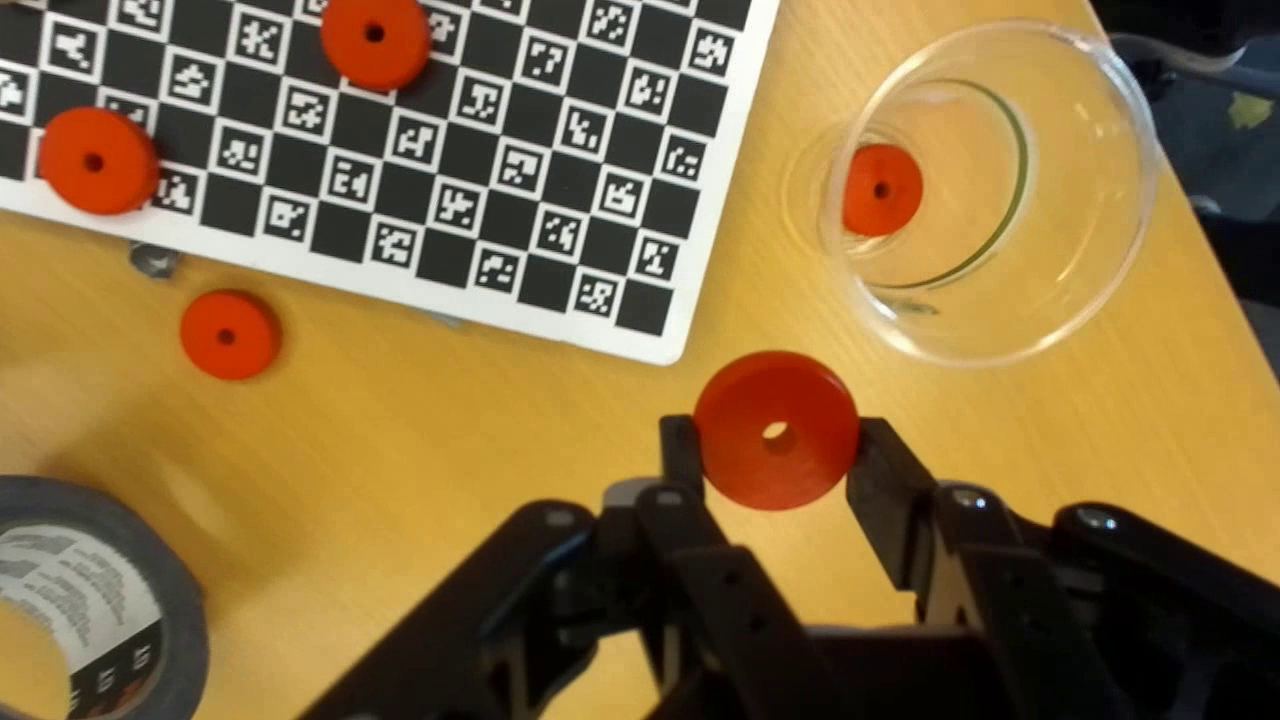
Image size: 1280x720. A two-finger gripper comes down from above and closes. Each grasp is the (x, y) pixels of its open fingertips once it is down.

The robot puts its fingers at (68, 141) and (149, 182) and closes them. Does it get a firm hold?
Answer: No

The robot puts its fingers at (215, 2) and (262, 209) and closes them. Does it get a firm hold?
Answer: No

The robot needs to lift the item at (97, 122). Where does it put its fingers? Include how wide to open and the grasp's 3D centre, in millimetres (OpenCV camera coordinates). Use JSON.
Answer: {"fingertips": [[107, 77], [108, 243]], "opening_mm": 58, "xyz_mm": [-192, -73, 264]}

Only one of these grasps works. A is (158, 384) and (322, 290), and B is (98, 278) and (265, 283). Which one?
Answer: A

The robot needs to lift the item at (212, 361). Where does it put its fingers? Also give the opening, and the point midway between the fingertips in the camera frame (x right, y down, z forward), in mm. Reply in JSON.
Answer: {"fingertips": [[225, 394], [245, 265]], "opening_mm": 56, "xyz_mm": [-168, -14, 302]}

